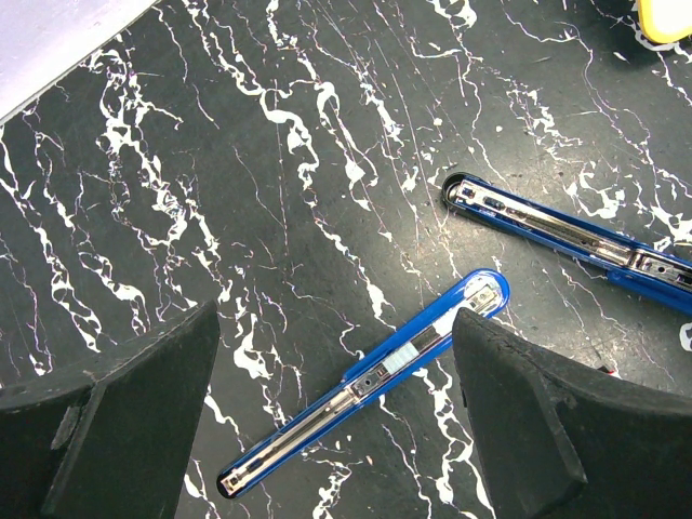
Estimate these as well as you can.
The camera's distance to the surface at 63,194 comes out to forty-three centimetres.
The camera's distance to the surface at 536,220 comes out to thirty-one centimetres.
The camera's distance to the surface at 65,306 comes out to forty-two centimetres.
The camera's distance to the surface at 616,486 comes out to six centimetres.
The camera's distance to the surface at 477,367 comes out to twelve centimetres.
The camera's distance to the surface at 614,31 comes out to thirty-two centimetres.
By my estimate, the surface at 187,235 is thirty-nine centimetres from the camera.
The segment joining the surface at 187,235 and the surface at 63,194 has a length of fifteen centimetres.
